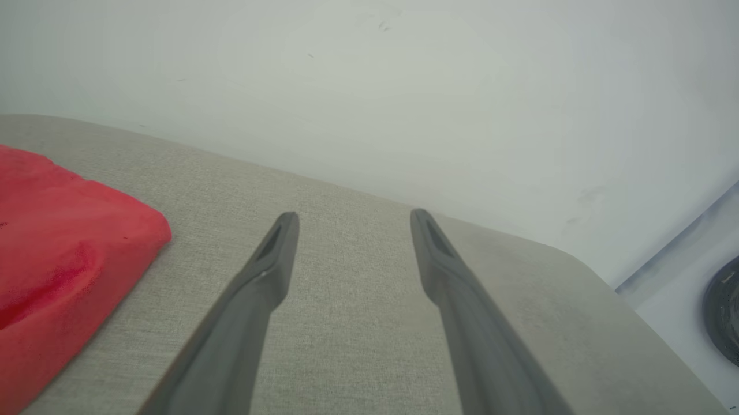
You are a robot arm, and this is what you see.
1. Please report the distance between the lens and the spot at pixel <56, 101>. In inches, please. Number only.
19.2
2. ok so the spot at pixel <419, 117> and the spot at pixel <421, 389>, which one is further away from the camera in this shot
spot at pixel <419, 117>
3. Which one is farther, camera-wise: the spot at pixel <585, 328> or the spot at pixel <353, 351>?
spot at pixel <585, 328>
